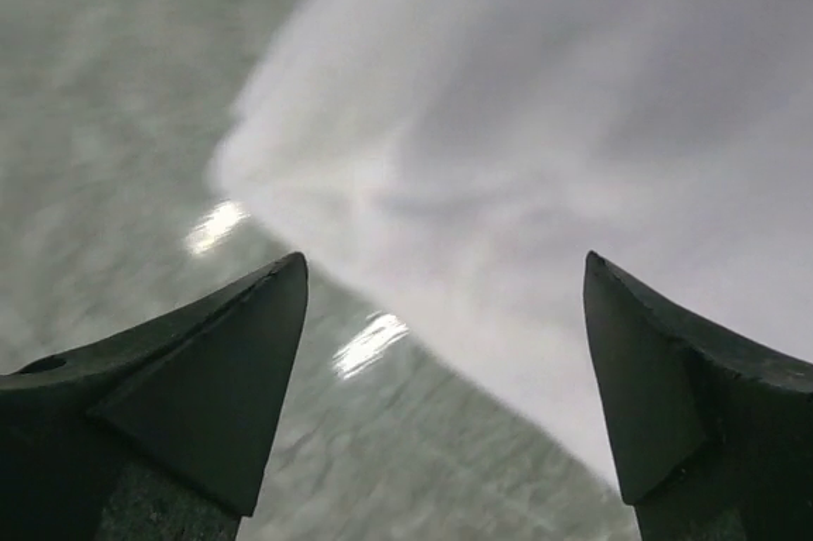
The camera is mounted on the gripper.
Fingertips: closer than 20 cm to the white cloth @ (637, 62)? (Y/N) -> Y.
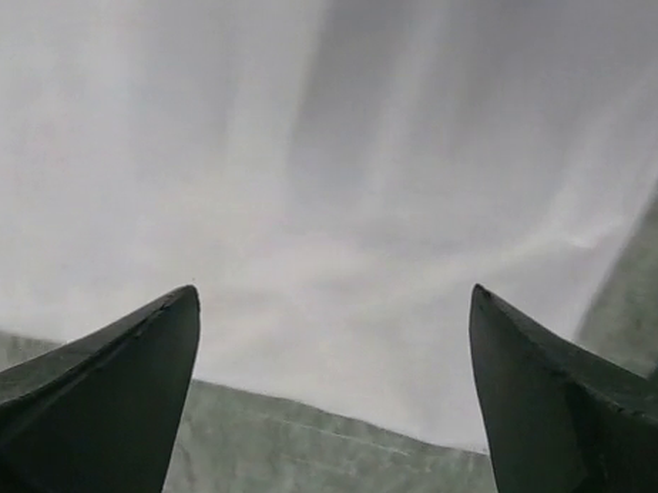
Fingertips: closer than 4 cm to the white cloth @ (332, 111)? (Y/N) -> N.
